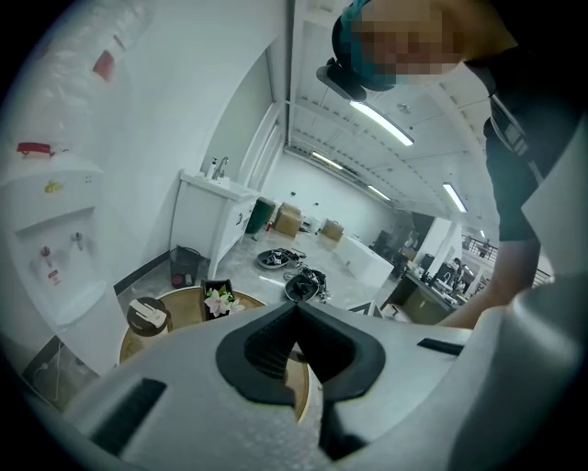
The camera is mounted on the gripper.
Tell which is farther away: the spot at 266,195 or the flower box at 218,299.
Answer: From the camera's viewpoint, the farther of the spot at 266,195 and the flower box at 218,299 is the spot at 266,195.
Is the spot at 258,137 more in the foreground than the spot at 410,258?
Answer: yes
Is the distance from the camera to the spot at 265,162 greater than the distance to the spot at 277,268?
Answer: yes
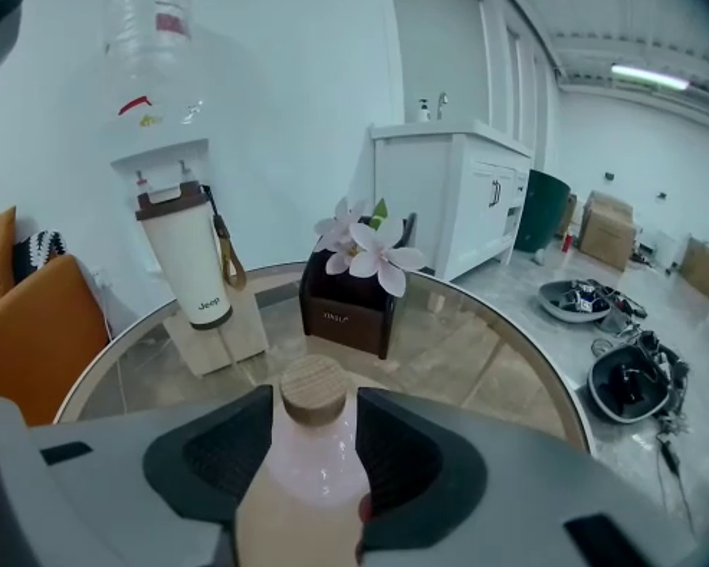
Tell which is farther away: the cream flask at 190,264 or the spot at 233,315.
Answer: From the camera's viewpoint, the farther of the cream flask at 190,264 and the spot at 233,315 is the spot at 233,315.
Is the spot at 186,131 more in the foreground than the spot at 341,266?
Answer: no
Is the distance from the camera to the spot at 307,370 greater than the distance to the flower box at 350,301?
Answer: no
